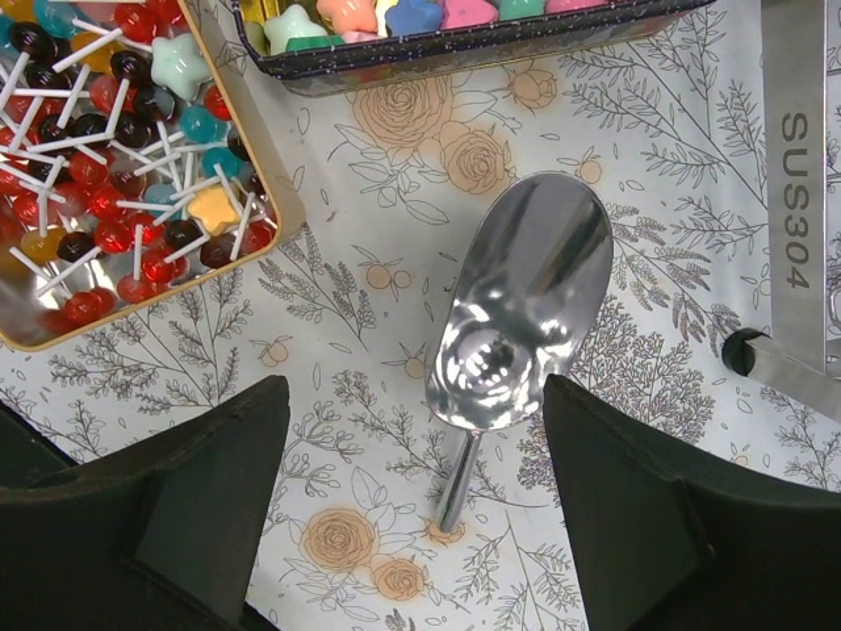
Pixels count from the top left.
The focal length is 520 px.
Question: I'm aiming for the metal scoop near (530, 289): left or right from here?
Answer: Easy: right.

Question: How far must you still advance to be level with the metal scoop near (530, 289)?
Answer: Approximately 47 millimeters.

